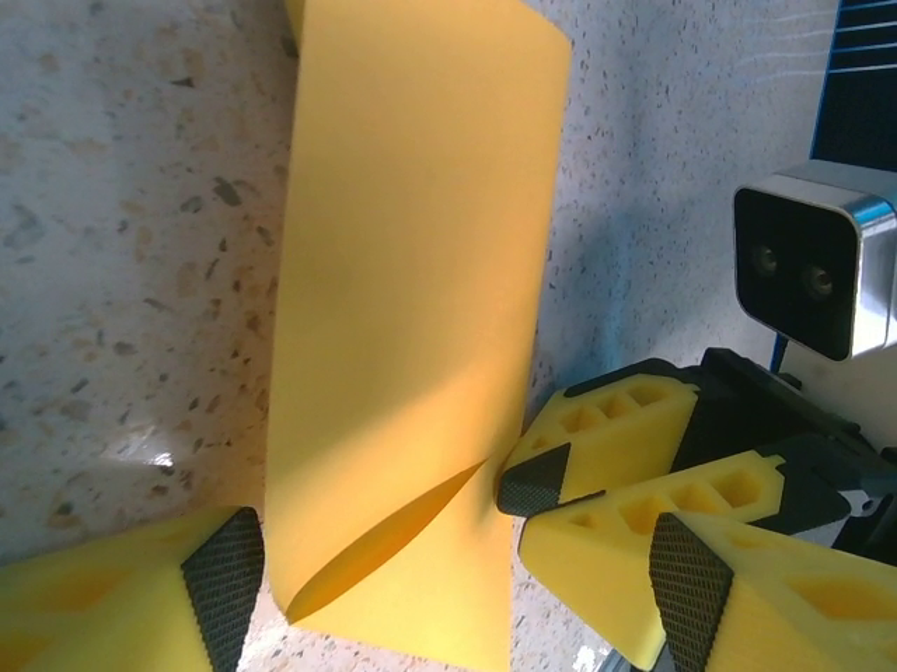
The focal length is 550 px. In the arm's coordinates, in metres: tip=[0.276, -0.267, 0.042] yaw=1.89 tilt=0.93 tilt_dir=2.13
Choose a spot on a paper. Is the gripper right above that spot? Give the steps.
Paper: at (430, 101)
Spot straight below the gripper: (363, 490)
Error right in the image ≈ 0.020 m
Error up in the image ≈ 0.072 m
Image right, in the arm's axes = (cos(yaw), sin(yaw)) = (cos(1.89), sin(1.89)) = (-0.314, 0.949)
Image up, in the arm's axes = (-sin(yaw), cos(yaw)) = (-0.949, -0.314)
Move = error right × image right + error up × image up = 0.020 × (-0.314, 0.949) + 0.072 × (-0.949, -0.314) = (-0.075, -0.004) m
Goal = tip + move = (0.276, -0.267) + (-0.075, -0.004) = (0.201, -0.271) m
Distance to move = √((-0.075)² + (-0.004)²) = 0.075 m
Lined up (within 0.02 m)? 0.075 ≥ 0.02, so no
